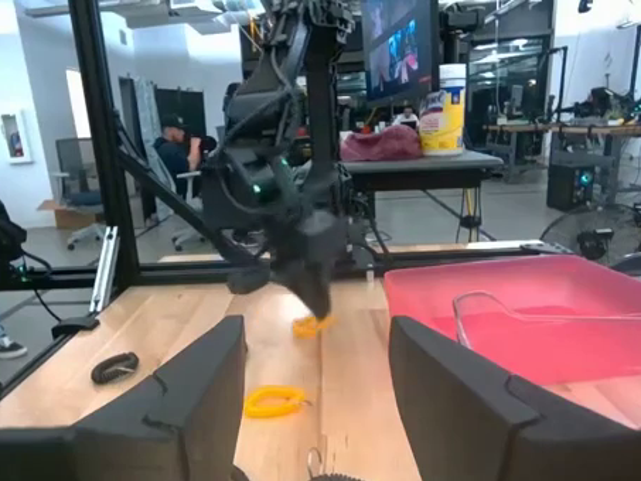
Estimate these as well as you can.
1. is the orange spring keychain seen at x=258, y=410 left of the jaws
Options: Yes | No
Yes
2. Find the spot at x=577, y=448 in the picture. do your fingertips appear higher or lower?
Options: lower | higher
higher
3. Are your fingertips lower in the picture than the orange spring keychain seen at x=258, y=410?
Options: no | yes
no
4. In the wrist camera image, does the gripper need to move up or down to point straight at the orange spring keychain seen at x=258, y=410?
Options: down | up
down
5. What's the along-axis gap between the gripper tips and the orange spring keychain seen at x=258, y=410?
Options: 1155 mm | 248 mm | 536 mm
248 mm
